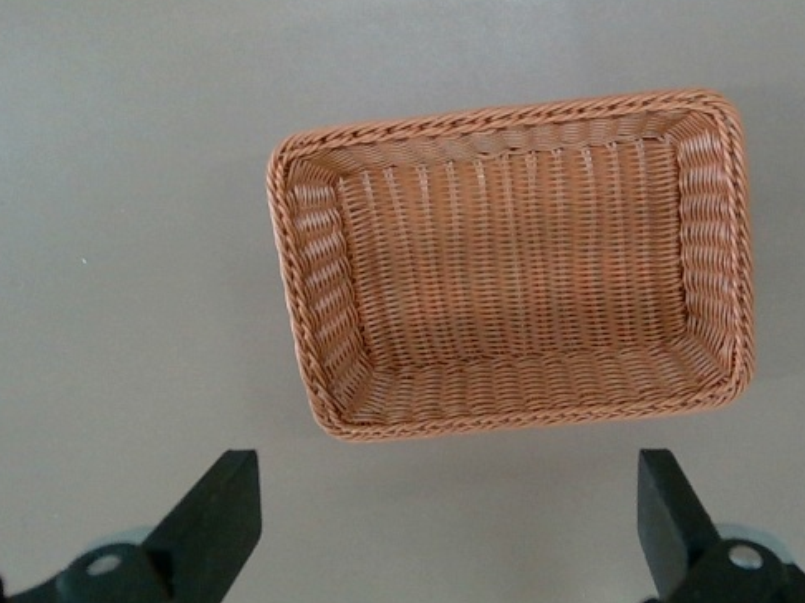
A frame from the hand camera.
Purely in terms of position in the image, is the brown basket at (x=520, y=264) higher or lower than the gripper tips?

higher

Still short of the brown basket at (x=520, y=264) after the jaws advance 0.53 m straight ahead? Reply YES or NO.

NO

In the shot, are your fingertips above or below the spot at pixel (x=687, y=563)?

above

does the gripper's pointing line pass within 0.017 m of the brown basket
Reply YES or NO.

NO

